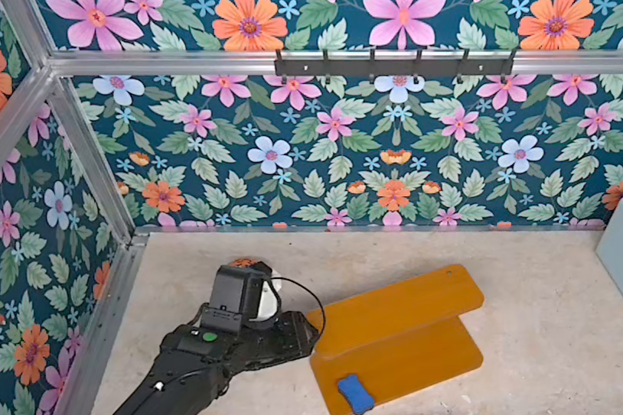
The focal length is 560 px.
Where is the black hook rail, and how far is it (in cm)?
(326, 66), 93.6 cm
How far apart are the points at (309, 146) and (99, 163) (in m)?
0.42
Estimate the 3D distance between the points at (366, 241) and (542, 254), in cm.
37.5
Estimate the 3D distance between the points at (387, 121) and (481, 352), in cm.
47.1
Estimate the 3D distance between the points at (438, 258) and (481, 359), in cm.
26.1
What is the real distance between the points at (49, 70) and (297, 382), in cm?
67.6
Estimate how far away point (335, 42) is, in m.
0.94
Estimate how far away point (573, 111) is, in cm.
104.2
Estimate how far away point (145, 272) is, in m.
1.17
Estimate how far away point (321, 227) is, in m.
1.25
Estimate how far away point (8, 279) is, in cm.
89.5
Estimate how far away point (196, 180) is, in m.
1.17
